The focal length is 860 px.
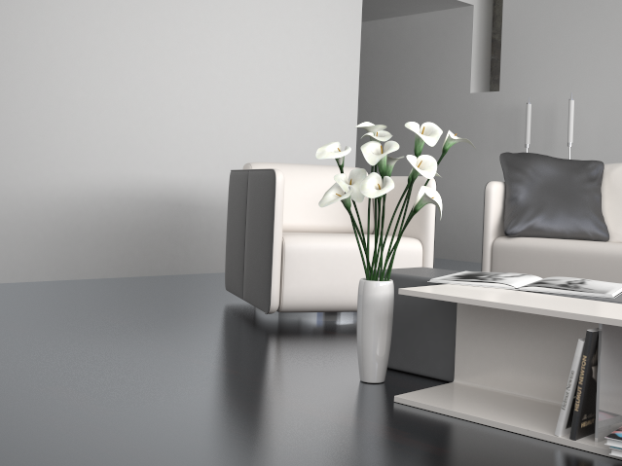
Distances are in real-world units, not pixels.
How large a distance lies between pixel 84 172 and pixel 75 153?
124mm

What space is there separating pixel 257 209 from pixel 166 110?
1.83 metres

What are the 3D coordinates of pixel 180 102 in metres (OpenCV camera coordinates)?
(-0.82, -0.83, 5.43)

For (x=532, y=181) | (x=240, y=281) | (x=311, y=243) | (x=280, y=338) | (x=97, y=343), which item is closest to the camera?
(x=97, y=343)

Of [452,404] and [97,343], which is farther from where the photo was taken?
[97,343]

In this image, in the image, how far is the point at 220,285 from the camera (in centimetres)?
502

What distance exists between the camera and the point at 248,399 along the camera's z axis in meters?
2.39

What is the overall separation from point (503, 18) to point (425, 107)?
1.11 metres

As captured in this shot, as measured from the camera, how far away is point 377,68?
8.27 metres

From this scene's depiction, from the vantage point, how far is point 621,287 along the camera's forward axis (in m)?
2.54

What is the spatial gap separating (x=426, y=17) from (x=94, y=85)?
379cm

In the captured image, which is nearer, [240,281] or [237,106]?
[240,281]

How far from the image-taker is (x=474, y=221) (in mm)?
7418

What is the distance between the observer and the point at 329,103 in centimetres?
630

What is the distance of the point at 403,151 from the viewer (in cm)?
802

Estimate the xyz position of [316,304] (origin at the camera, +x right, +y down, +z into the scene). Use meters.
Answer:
(0.03, 0.30, 3.66)

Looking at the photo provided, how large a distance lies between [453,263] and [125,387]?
16.6 feet

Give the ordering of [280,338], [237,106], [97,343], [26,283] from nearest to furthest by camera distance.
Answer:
[97,343] < [280,338] < [26,283] < [237,106]

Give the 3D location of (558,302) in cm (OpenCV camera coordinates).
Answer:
(64, 18, 221)

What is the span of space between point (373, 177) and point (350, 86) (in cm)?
418

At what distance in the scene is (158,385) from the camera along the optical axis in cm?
252

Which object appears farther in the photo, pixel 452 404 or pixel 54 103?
pixel 54 103

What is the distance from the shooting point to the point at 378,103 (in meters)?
8.26
